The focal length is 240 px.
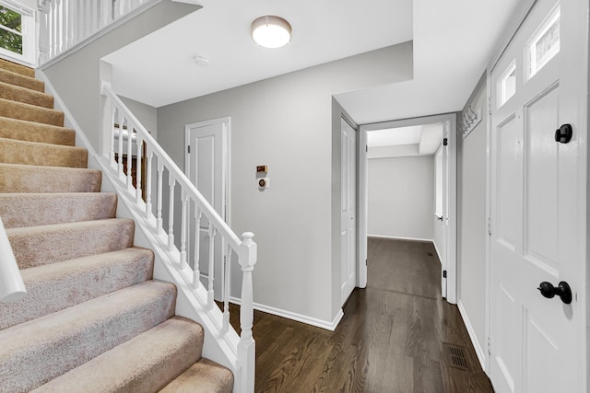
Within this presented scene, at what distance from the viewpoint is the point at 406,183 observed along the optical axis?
21.4 feet

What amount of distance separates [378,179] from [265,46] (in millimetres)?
5749

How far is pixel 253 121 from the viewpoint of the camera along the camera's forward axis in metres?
2.59

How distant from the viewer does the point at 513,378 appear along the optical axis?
1.26m

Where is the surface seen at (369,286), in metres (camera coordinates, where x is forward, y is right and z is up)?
(3.30, 1.01, -1.23)

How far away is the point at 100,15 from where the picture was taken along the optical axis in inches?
86.9

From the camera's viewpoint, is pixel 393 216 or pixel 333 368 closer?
pixel 333 368

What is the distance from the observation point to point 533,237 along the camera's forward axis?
3.55 ft

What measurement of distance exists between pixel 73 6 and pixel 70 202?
217 cm

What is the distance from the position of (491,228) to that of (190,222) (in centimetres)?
302

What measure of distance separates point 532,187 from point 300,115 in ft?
5.77

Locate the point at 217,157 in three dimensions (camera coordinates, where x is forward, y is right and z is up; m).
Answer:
(2.83, -0.91, 0.45)

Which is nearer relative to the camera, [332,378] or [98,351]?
[98,351]

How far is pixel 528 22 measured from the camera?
112 centimetres

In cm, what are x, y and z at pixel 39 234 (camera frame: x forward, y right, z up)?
(138, -146, -22)

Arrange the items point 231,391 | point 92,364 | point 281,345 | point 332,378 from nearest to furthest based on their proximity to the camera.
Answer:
1. point 92,364
2. point 231,391
3. point 332,378
4. point 281,345

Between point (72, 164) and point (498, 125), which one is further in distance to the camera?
point (72, 164)

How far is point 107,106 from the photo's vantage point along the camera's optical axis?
2244 mm

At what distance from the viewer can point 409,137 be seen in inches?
207

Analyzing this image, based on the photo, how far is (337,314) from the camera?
7.80 ft

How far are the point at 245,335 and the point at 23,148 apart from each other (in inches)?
85.6

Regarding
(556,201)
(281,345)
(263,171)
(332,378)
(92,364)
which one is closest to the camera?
(556,201)

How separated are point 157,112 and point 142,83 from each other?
81 centimetres
